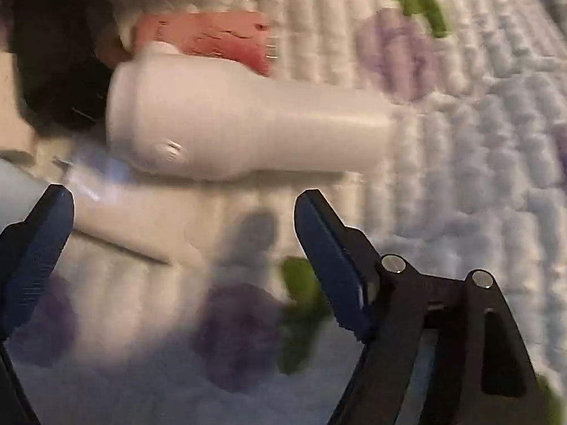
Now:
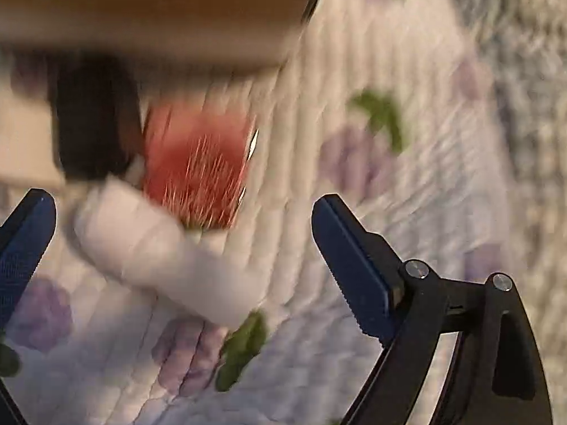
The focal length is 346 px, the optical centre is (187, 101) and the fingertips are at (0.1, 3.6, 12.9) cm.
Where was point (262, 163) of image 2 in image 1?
[286, 64]
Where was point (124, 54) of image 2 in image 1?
out of view
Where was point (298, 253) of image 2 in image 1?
[354, 177]
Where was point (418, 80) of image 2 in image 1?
out of view
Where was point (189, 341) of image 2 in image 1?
[234, 318]
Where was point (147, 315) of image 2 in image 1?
[172, 291]
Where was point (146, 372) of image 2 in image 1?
[187, 367]
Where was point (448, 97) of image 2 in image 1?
out of view
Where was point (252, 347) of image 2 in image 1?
[321, 308]
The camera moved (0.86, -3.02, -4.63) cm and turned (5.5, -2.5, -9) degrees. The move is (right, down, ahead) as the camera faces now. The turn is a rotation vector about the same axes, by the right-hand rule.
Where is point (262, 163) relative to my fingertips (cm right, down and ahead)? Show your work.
Same point in image 1: (286, 64)
Lens distortion: small
Without the rotation = (286, 64) rotated by (-5.5, 2.5, 9) degrees = (304, 114)
Parallax in y = 114 - 163 = -49 px
Pixels from centre = 114 - 101 = 13 px
Depth = (focal length * move down - pixels from centre * move ahead) / parallax = (346 * (-3.02) - 13 * (-4.63)) / (-49) = (-1044.92 - (-60.19)) / (-49) = -984.73 / (-49) = 20.1 cm
Right of the camera ≈ 4.5 cm
Down from the camera ≈ 3.7 cm
Offset = (right, down, depth) - fingertips = (4.5, 3.7, 20.1) - (0.1, 3.6, 12.9) = (4.4, 0.1, 7.2) cm
If I closed now, would that point be between the fingertips? no
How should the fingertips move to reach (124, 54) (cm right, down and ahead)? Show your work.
Same point in image 1: out of view, so can't triangulate
Depth by eye ≈ 19.6 cm
Right of the camera = (x - centre x) * depth / focal length = (124 - 187) * 19.6 / 346 = -3.6 cm
Down from the camera = (y - centre y) * depth / focal length = (54 - 101) * 19.6 / 346 = -2.7 cm
Offset = (right, down, depth) - fingertips = (-3.6, -2.7, 19.6) - (0.1, 3.6, 12.9) = (-3.7, -6.3, 6.7) cm
If I closed now, would that point be between the fingertips? no
